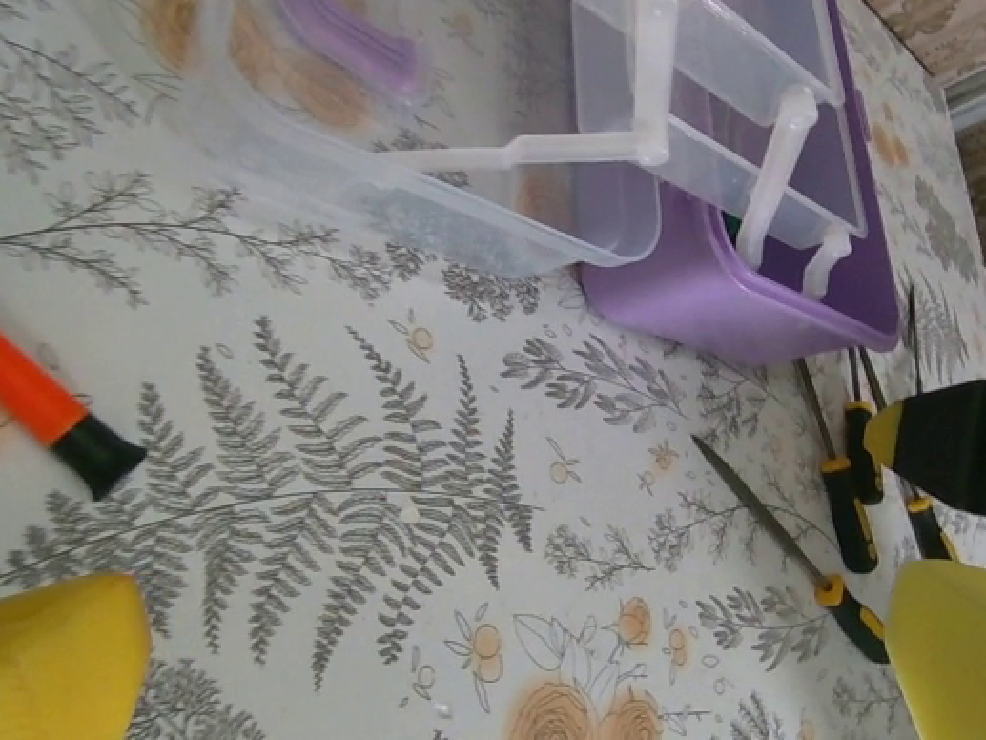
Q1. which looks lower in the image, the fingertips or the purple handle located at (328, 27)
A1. the fingertips

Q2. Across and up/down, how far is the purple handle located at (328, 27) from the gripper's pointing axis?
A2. left by 61 mm and up by 56 mm

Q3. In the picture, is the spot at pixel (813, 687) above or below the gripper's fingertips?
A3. below

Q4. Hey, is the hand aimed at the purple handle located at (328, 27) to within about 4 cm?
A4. no

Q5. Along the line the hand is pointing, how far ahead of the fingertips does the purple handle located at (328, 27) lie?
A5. approx. 198 mm

